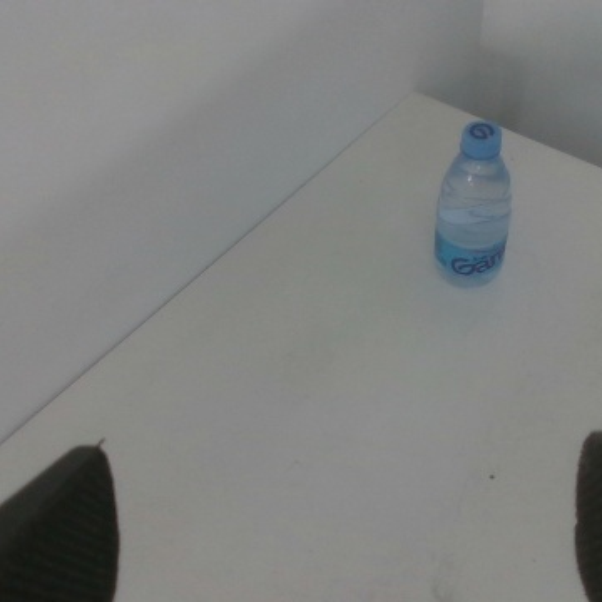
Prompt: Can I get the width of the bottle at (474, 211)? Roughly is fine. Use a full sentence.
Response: The true width of the bottle at (474, 211) is 6 centimetres.

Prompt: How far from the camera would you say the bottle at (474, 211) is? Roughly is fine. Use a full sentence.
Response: From where the picture was taken, the bottle at (474, 211) is about 62 centimetres away.

